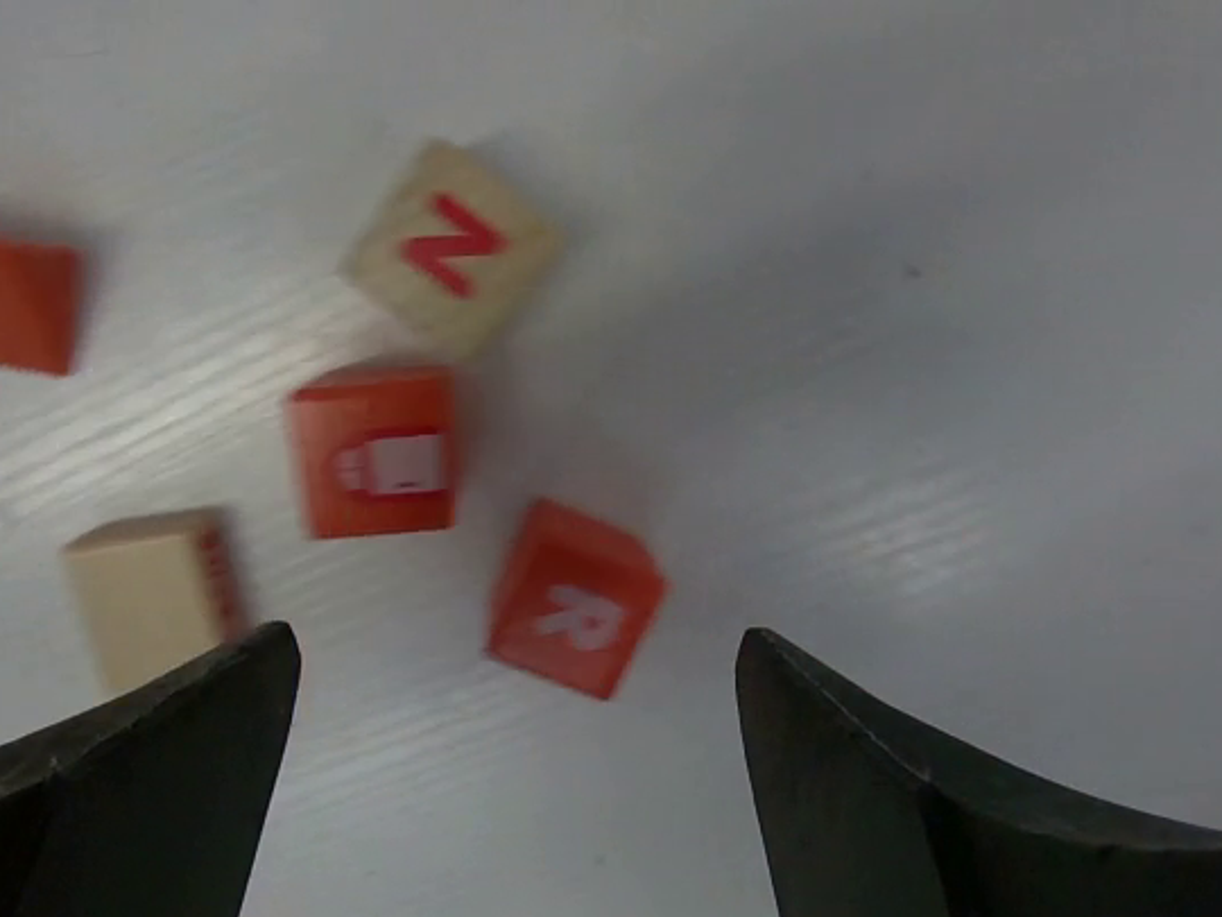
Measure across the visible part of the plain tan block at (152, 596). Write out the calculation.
Real size: about 3.5 cm
Opposite edges: (83, 618), (238, 569)
Size in the image = sqrt((238 - 83)^2 + (618 - 569)^2) = 163 px
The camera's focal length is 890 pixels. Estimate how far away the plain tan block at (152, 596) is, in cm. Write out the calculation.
Depth = focal length * real size / size in the image = 890 * 3.5 / 163 = 19.1 cm
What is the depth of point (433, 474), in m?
0.17
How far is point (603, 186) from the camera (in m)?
0.19
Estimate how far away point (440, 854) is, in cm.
23.1
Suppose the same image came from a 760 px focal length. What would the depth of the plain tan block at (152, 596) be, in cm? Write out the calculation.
Depth = focal length * real size / size in the image = 760 * 3.5 / 163 = 16.3 cm
